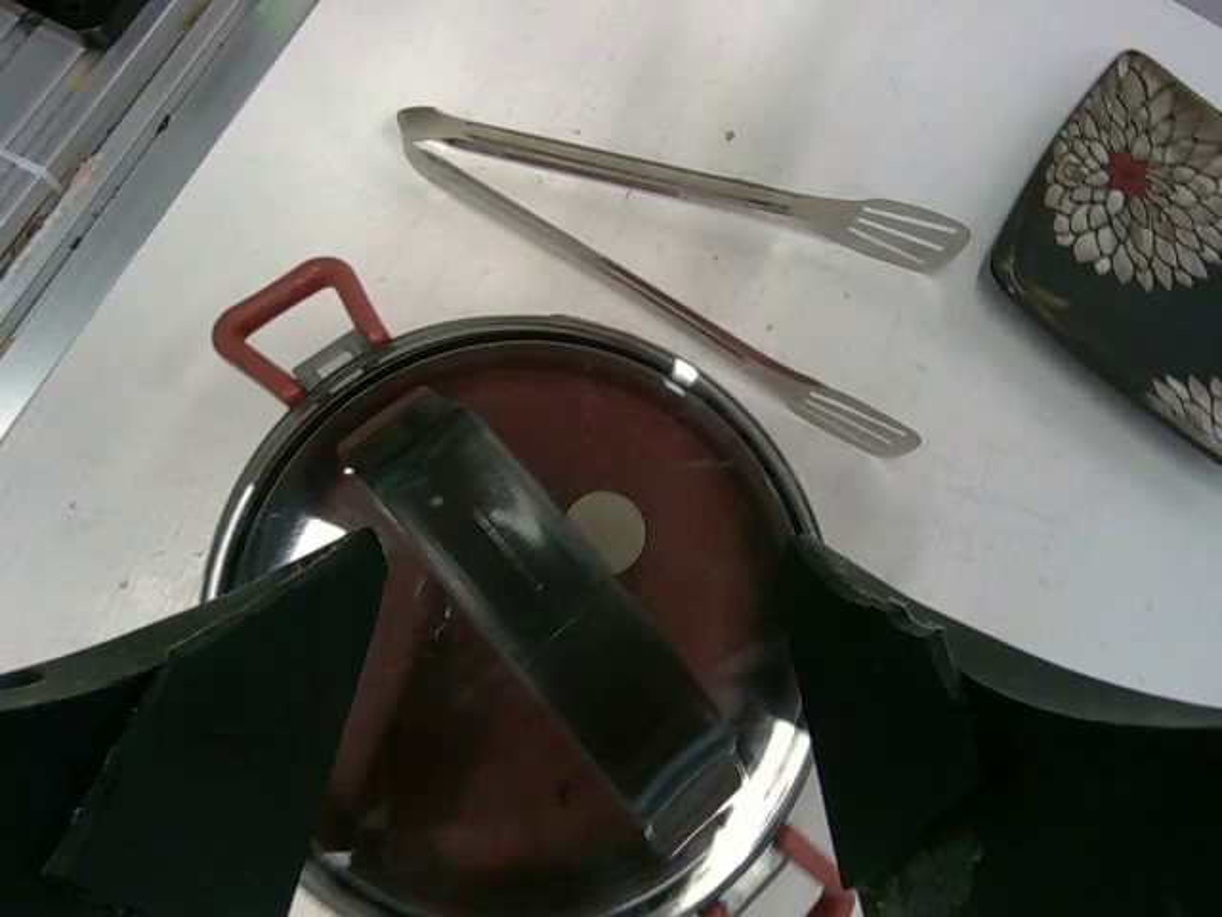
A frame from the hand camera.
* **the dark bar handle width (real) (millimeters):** 24
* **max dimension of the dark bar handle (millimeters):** 104
